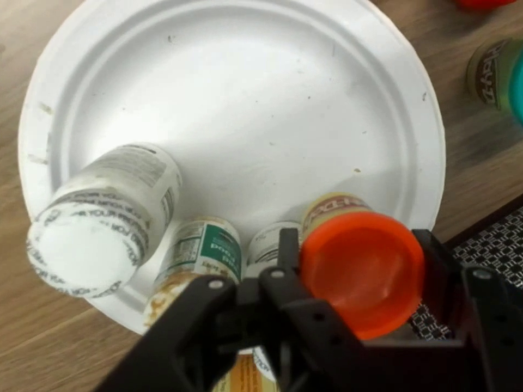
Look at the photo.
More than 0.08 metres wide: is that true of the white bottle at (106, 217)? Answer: No
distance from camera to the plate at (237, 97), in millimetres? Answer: 211 millimetres
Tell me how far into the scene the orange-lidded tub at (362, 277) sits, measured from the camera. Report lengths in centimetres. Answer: 15 centimetres
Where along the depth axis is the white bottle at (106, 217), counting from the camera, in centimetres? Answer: 14 centimetres
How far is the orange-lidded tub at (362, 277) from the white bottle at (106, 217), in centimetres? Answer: 10 centimetres
